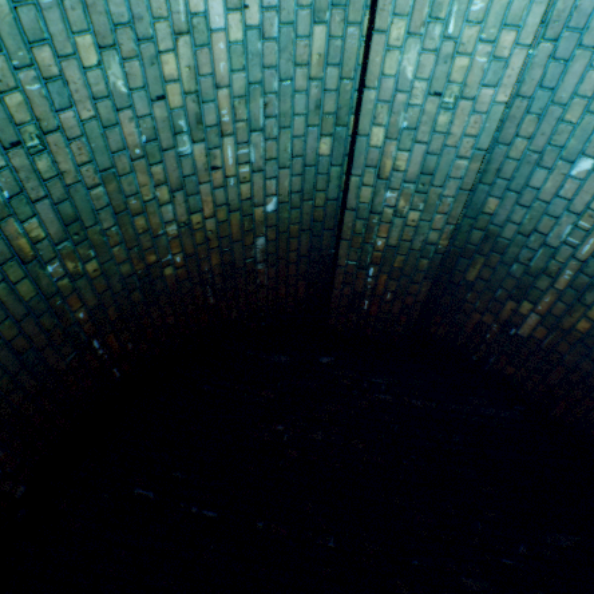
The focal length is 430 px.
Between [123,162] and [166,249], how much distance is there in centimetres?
79

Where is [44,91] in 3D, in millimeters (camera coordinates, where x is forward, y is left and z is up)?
(1846, 1150, 940)

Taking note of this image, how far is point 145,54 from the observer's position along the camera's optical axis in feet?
6.55

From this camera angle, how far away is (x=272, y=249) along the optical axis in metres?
3.52

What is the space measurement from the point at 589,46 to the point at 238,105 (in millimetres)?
1879

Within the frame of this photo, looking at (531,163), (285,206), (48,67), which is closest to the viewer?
(48,67)

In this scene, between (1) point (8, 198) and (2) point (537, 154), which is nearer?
(1) point (8, 198)

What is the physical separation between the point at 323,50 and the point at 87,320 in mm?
2279

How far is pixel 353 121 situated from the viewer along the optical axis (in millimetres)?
2652

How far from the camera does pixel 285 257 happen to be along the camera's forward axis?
3.64 metres

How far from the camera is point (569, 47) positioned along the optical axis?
2.08m

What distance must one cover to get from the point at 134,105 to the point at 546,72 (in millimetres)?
2231

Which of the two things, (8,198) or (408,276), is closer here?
(8,198)

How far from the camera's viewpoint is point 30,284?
2377 millimetres

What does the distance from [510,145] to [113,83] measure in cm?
232

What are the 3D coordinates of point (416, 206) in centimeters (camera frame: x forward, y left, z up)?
(298, -85, 65)

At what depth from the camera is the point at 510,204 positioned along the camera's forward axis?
288 centimetres

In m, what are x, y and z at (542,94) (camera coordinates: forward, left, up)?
(2.30, -1.38, 1.15)

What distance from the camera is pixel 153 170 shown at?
8.20 feet

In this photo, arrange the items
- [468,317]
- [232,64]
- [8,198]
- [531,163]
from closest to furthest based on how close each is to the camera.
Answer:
[8,198] → [232,64] → [531,163] → [468,317]

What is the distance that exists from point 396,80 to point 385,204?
901 millimetres

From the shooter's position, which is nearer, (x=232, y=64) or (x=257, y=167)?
(x=232, y=64)

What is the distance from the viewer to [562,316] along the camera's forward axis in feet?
10.6
